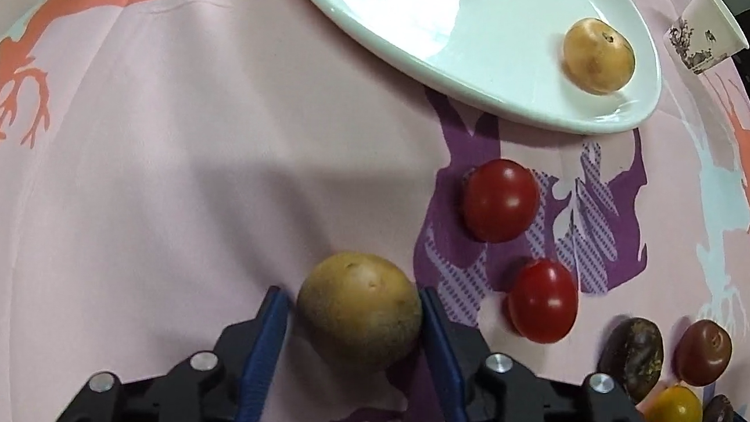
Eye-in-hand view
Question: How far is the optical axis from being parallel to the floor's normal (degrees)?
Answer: 19 deg

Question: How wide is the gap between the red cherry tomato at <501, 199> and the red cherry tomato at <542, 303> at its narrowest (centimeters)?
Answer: 1.1 cm

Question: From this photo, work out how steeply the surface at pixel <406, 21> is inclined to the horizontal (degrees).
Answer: 2 deg

